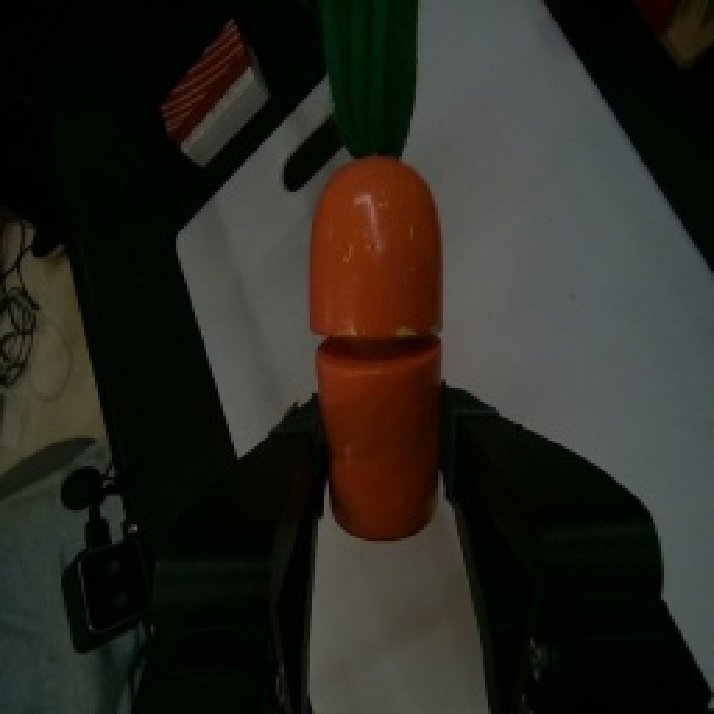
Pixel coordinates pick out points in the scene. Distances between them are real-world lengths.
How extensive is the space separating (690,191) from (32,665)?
728mm

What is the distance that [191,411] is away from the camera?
0.320 meters

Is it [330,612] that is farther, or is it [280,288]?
[280,288]

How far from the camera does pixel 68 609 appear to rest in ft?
0.947

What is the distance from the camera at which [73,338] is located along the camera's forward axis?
136.5 centimetres

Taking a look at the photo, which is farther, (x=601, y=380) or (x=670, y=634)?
(x=601, y=380)

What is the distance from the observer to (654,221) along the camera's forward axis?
220 mm

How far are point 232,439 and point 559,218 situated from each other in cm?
22.9

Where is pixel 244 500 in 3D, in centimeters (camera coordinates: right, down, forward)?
(-2.2, 2.1, 8.5)

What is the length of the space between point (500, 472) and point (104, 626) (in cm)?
30.1

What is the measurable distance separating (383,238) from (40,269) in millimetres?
1771

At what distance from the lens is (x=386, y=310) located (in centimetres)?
10.2

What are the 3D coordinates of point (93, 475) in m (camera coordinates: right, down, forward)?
(-0.201, 0.068, 0.328)

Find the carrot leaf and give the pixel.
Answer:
(372, 71)

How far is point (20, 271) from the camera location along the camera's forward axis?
1519 mm

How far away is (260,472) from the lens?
94 mm

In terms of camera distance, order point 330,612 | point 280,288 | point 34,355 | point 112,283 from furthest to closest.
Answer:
point 34,355, point 112,283, point 280,288, point 330,612

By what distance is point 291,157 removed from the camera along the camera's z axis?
1.032ft
